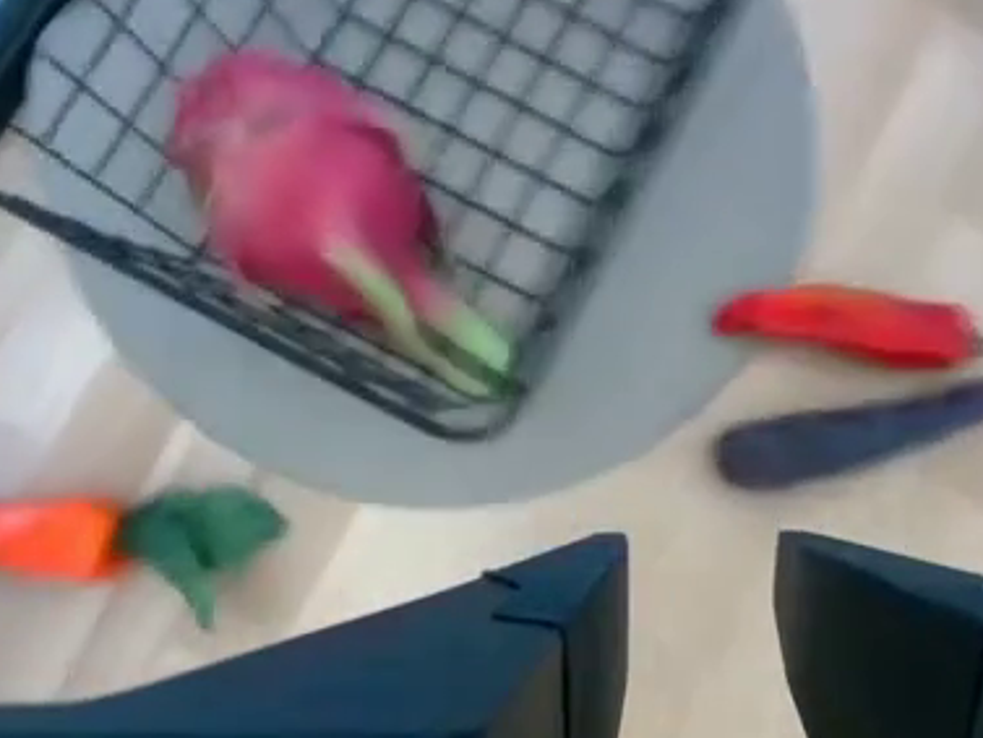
If you swept your eyes down from the top edge of the picture, which of the dark eggplant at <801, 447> or the red pepper at <893, 329> would you come to first?
(1) the red pepper
(2) the dark eggplant

1

After an up-down flip of the picture, where would the carrot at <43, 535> sit relative to the dark eggplant: left or right?
(1) right
(2) left

2

For a loop over y counting up from 0 in top-left-origin pixel coordinates, which is reached first, the red pepper at <893, 329> or the dark eggplant?
(1) the dark eggplant
(2) the red pepper

2

If the arm picks up objects in order from the right of the image to the left, which does it grab first, the dark eggplant or the carrot?
(1) the carrot
(2) the dark eggplant

2

